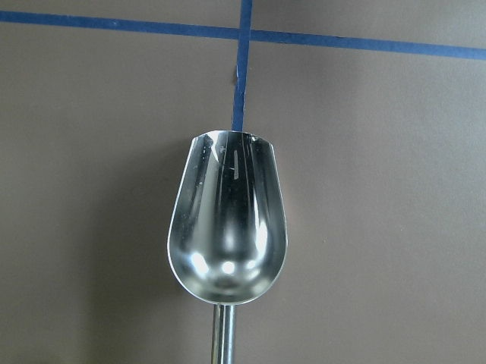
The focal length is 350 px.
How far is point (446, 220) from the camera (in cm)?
32.9
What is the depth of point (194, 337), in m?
0.327
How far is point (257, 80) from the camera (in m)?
0.323
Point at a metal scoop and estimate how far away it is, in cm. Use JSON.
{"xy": [226, 244], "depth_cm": 29.6}
